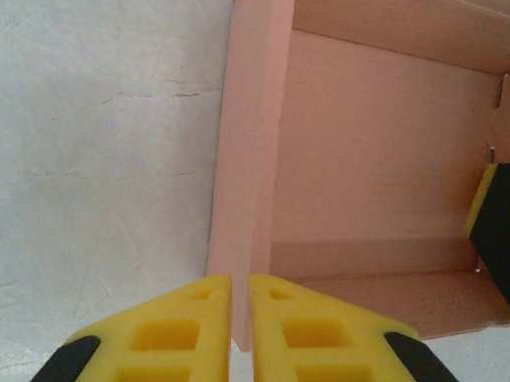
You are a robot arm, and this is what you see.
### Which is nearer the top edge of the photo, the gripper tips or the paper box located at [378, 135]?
the paper box located at [378, 135]

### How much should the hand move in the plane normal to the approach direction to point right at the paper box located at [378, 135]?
right 0.055m, up 0.008m

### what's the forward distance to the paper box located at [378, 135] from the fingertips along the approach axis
approximately 0.072m

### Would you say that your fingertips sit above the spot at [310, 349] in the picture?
yes

